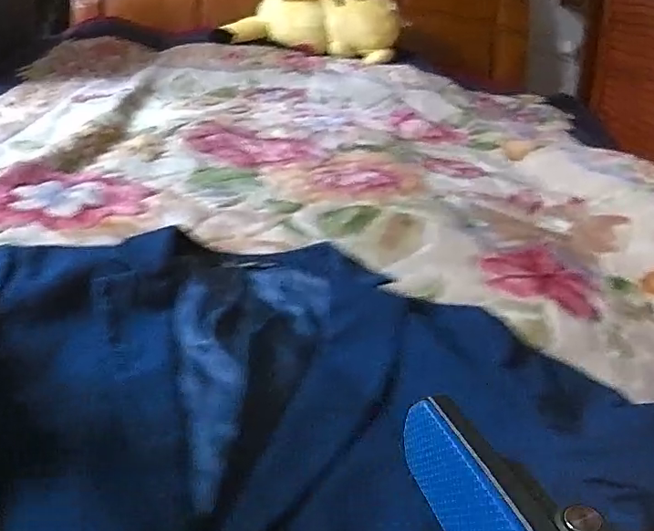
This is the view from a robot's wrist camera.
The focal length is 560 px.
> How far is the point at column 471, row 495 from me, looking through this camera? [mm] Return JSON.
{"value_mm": 99}
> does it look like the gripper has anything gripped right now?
no, nothing visible
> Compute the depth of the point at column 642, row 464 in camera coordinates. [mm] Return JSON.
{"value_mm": 332}
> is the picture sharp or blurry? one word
blurry
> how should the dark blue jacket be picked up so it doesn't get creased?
gently, by the collar or shoulders
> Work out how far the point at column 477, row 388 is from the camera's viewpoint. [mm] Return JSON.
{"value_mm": 415}
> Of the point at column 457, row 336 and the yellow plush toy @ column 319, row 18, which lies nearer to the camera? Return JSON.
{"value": "point at column 457, row 336"}
